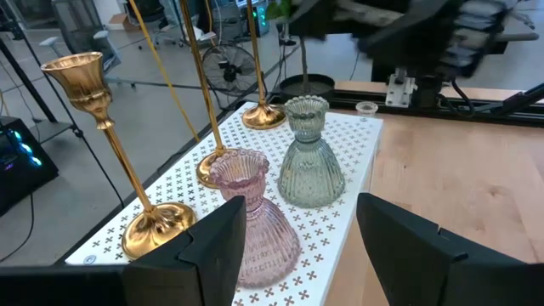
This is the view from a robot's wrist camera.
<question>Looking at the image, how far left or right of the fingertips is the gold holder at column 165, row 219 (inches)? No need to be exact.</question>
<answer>4 inches to the left</answer>
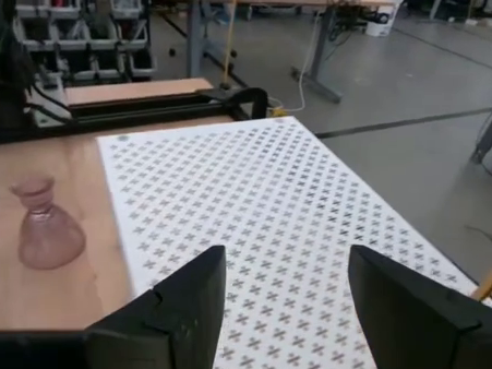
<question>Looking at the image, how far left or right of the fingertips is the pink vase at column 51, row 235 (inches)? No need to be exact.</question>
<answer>9 inches to the left</answer>
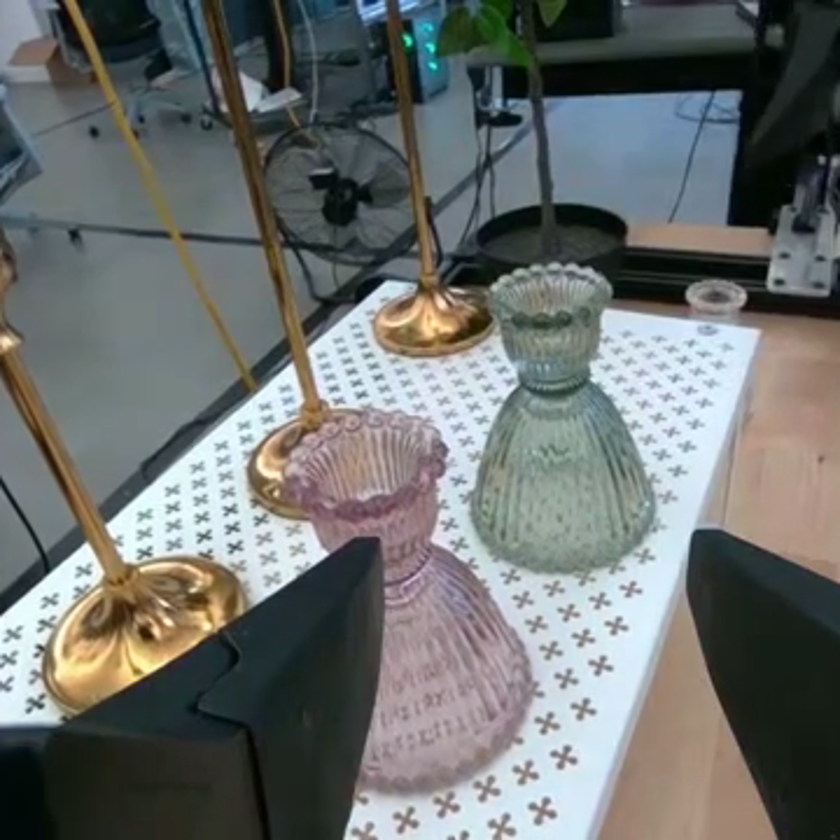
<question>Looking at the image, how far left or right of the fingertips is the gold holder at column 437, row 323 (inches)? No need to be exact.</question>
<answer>1 inch to the left</answer>
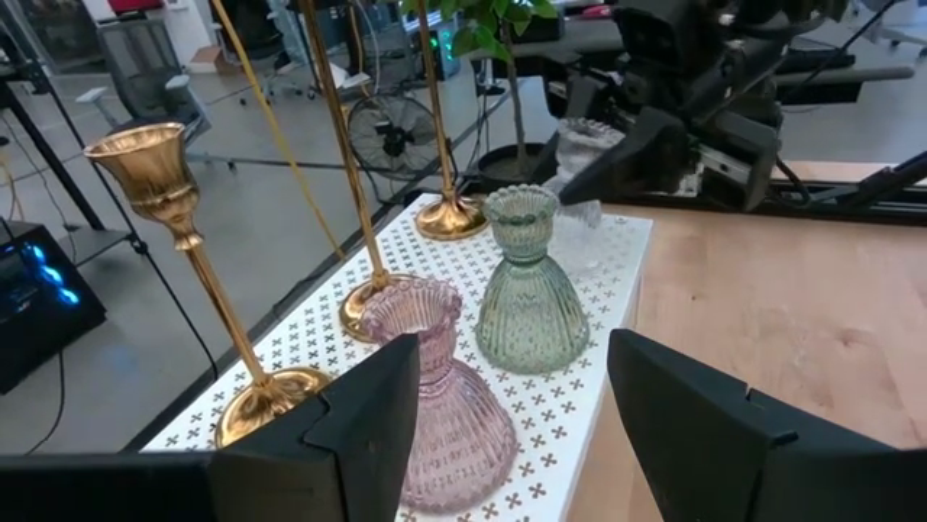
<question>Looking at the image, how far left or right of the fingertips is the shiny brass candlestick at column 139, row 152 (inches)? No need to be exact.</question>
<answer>5 inches to the left</answer>
